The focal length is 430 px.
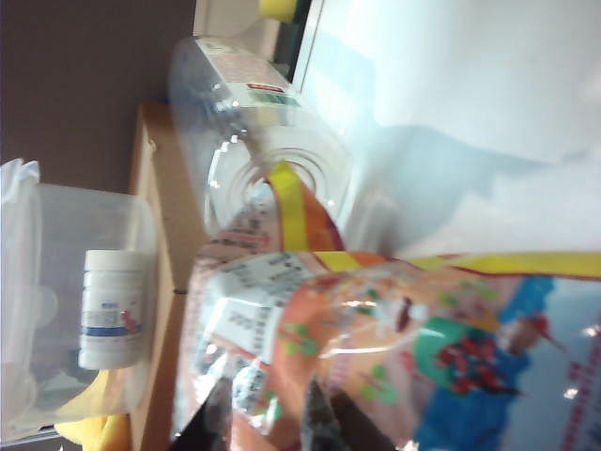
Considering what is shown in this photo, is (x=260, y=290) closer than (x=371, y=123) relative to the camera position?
Yes

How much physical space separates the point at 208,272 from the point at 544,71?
0.116m

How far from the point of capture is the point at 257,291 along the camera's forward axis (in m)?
0.112

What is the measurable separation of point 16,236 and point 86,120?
202 mm

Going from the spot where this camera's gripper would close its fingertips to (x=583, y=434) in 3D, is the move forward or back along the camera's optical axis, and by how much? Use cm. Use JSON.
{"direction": "back", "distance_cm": 2.4}

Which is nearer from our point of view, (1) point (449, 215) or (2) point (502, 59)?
(2) point (502, 59)

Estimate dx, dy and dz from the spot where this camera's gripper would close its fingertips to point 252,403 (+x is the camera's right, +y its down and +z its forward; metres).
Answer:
(-0.004, 0.005, 0.006)

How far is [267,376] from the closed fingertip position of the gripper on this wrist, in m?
0.005

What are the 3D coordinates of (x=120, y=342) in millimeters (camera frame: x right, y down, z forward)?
(-101, 64, 234)

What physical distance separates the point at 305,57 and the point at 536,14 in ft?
0.562

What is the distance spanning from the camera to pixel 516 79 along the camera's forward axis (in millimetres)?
135

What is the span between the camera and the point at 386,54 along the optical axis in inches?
7.80

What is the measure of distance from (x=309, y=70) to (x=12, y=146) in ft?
0.922

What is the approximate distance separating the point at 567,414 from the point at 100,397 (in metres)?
0.258

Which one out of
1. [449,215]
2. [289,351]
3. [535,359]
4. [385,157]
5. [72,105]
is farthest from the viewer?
[72,105]

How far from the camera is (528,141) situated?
131 mm

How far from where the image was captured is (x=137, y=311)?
237mm

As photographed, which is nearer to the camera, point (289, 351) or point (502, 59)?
point (289, 351)

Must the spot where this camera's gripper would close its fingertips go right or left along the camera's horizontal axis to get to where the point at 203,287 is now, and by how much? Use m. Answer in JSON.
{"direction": "left", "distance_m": 0.021}

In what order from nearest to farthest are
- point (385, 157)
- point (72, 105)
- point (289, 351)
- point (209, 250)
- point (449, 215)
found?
1. point (289, 351)
2. point (209, 250)
3. point (449, 215)
4. point (385, 157)
5. point (72, 105)

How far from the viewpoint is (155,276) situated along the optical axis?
0.243 meters

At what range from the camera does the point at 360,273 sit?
0.105 meters

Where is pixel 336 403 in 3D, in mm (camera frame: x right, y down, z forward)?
(6, 37, 87)

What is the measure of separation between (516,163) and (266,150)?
0.101 m

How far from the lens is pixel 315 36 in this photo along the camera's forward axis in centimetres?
26.5

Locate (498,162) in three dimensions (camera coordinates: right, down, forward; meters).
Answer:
(0.063, -0.020, 0.141)

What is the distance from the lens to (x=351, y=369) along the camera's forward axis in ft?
0.296
